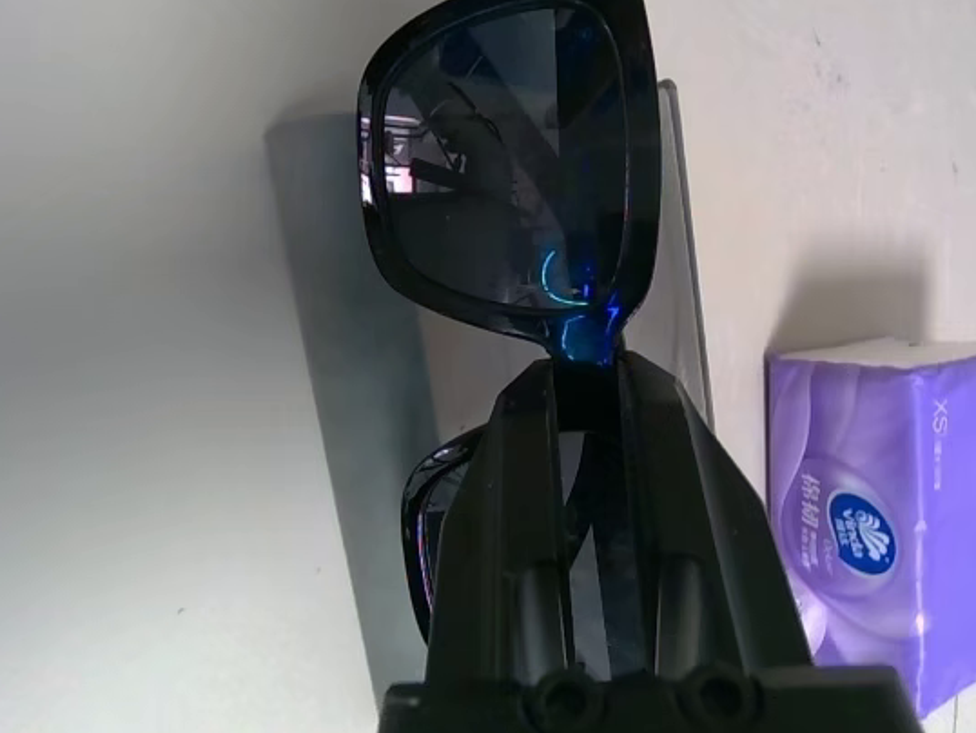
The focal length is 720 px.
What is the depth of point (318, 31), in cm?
17.6
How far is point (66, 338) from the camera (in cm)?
15.0
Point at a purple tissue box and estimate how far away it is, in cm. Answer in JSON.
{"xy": [909, 521], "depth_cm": 22.3}
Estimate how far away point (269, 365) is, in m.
0.17
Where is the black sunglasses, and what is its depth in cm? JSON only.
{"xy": [508, 164], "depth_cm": 12.5}
